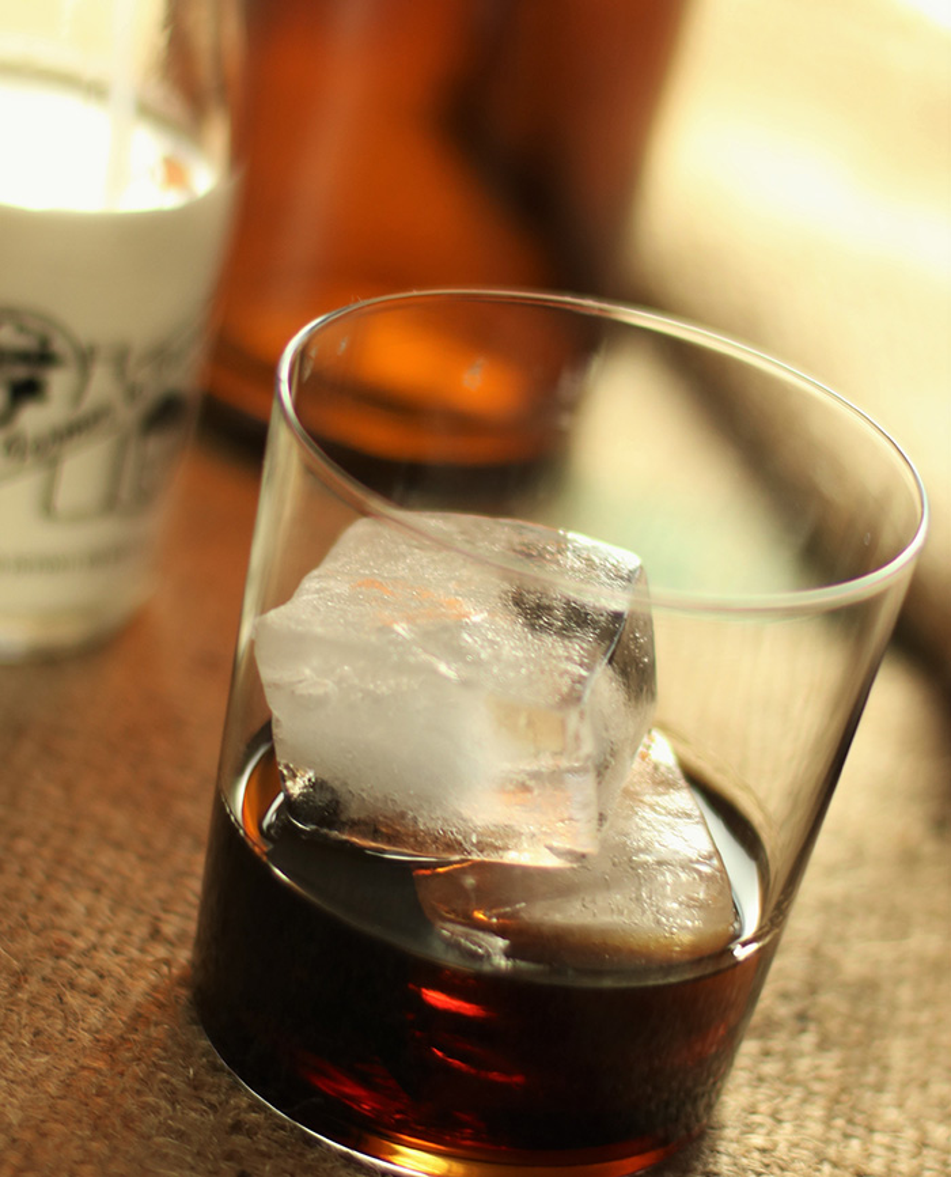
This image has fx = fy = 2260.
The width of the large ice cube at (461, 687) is 5.0 centimetres.
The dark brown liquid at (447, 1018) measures 7.2 centimetres across.
